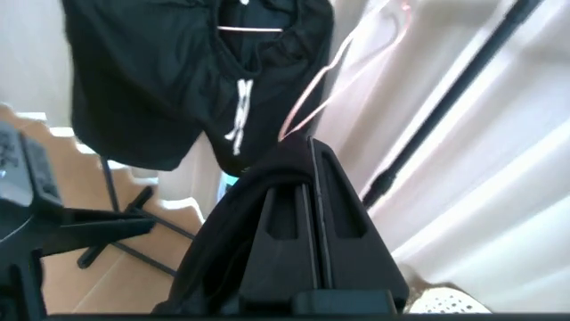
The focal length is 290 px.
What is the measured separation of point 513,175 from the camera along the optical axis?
66.7 cm

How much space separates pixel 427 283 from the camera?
1039mm

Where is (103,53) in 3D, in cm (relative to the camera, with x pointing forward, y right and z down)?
(43.7, -27.3, -16.1)

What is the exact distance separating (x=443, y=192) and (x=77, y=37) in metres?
0.860

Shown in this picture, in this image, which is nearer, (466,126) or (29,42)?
(466,126)

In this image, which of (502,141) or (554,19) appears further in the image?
(502,141)

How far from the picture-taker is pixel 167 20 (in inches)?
16.47

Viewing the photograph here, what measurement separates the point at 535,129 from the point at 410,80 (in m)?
0.266

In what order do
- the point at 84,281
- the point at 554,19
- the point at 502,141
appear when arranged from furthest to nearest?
1. the point at 84,281
2. the point at 502,141
3. the point at 554,19

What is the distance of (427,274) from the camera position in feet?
3.333

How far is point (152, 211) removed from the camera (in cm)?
127.8

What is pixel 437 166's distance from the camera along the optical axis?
30.57 inches

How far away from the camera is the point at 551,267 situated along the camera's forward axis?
0.800 m

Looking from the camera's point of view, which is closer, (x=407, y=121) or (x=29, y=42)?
(x=407, y=121)

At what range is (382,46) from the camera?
2.012ft

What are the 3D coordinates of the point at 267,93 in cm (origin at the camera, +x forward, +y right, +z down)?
(62.5, -3.4, -14.3)

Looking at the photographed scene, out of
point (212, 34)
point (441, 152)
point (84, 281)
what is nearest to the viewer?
point (212, 34)

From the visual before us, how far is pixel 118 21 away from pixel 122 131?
214mm

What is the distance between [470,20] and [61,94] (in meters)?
1.454

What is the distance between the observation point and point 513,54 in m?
0.576

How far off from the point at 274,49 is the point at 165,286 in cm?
97.6

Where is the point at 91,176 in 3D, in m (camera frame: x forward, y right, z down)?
(1.321, -0.883, 0.077)

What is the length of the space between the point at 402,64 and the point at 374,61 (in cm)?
6.0
